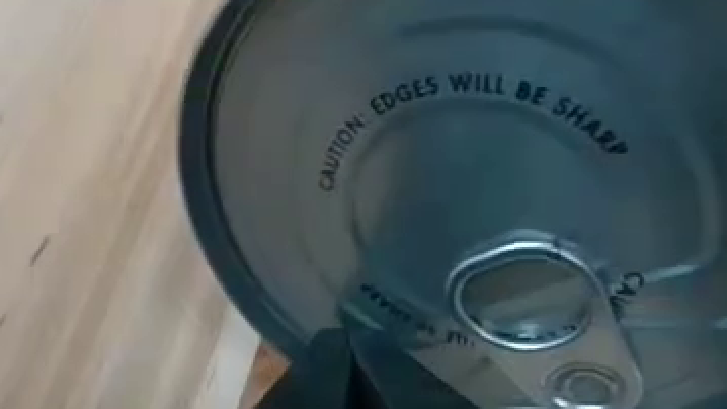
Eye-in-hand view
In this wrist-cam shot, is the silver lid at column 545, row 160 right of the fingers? Yes
